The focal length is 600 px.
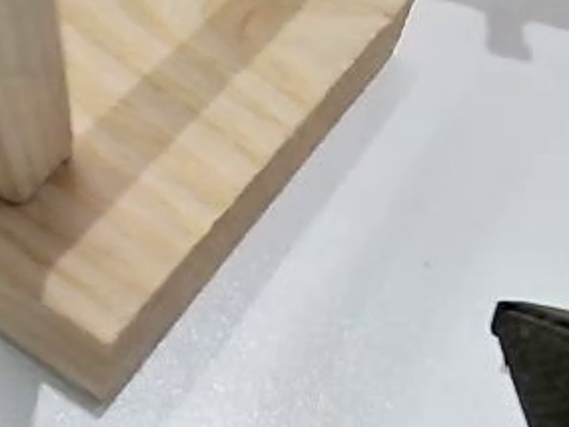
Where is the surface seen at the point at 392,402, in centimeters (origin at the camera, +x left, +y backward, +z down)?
(-2.3, -12.7, 4.0)

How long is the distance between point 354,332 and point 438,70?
9.6cm

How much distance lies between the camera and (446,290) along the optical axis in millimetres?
148

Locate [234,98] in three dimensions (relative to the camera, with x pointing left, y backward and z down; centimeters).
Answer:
(1.2, -14.8, -2.7)

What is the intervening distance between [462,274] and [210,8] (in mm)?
93

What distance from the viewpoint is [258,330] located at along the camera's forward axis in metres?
0.130

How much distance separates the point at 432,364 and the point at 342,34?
0.089 meters

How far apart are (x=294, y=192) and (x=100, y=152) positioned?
0.052 metres

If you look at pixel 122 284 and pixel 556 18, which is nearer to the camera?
pixel 122 284

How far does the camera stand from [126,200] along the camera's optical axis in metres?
0.123

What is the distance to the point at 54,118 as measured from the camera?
11.3 centimetres

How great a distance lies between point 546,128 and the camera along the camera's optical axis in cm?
19.0

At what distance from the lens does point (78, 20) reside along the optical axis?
5.98 inches

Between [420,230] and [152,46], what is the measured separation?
0.080m

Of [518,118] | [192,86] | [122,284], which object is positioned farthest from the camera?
[518,118]

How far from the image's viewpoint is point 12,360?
114 mm

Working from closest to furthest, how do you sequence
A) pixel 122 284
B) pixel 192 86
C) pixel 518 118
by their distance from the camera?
pixel 122 284
pixel 192 86
pixel 518 118

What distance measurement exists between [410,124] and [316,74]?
3.5 centimetres

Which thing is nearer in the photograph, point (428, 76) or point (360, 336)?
point (360, 336)

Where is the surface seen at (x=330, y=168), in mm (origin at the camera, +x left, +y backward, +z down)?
(-12, -165, -11)

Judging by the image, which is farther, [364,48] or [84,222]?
[364,48]

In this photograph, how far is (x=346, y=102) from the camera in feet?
0.576

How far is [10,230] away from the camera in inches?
4.43
